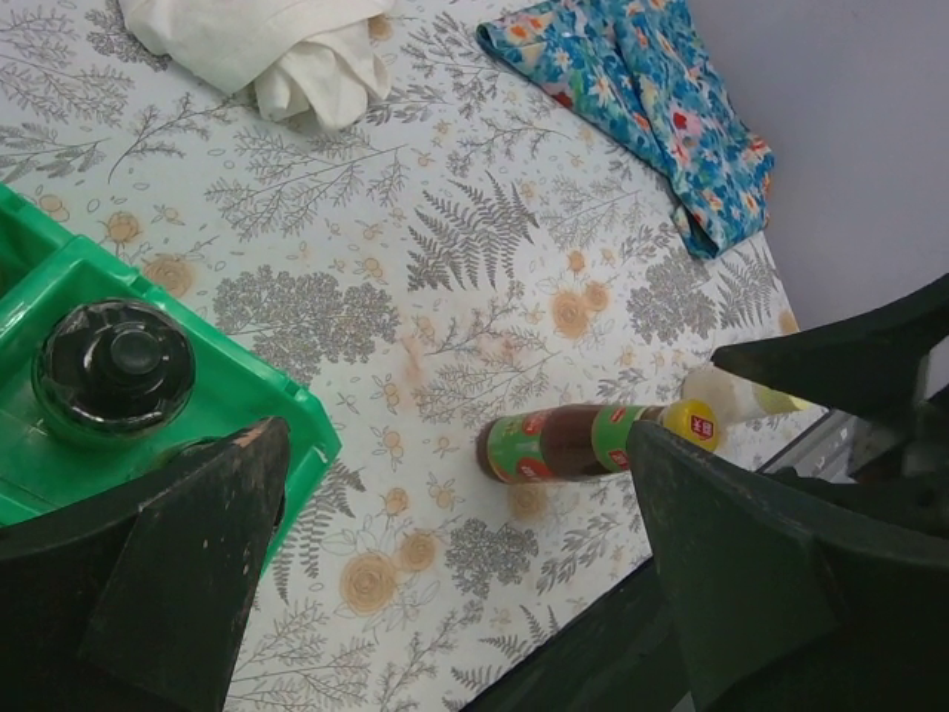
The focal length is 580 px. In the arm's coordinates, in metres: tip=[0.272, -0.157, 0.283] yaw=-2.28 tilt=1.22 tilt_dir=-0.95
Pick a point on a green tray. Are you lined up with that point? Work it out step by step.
Green tray: pixel (54, 270)
Where the gripper would land if lowered straight down: (239, 485)
Error right in the image ≈ -0.108 m
Error up in the image ≈ 0.087 m
Image right, in the arm's axes = (cos(yaw), sin(yaw)) = (cos(-2.28), sin(-2.28)) = (-0.651, -0.759)
Image up, in the arm's axes = (-sin(yaw), cos(yaw)) = (0.759, -0.651)
Move = error right × image right + error up × image up = -0.108 × (-0.651, -0.759) + 0.087 × (0.759, -0.651) = (0.136, 0.025) m
Goal = tip + move = (0.272, -0.157) + (0.136, 0.025) = (0.408, -0.132) m
Length of the move = √(0.136² + 0.025²) = 0.138 m
Lined up (within 0.02 m)? 0.138 ≥ 0.02, so no
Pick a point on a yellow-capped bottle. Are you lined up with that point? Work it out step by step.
Yellow-capped bottle: pixel (568, 441)
Where the gripper would land if lowered straight down: (239, 485)
Error right in the image ≈ 0.175 m
Error up in the image ≈ 0.029 m
Image right, in the arm's axes = (cos(yaw), sin(yaw)) = (cos(-2.28), sin(-2.28)) = (-0.651, -0.759)
Image up, in the arm's axes = (-sin(yaw), cos(yaw)) = (0.759, -0.651)
Move = error right × image right + error up × image up = 0.175 × (-0.651, -0.759) + 0.029 × (0.759, -0.651) = (-0.092, -0.152) m
Goal = tip + move = (0.272, -0.157) + (-0.092, -0.152) = (0.180, -0.309) m
Length of the move = √((-0.092)² + (-0.152)²) = 0.178 m
Lined up (within 0.02 m)? 0.178 ≥ 0.02, so no
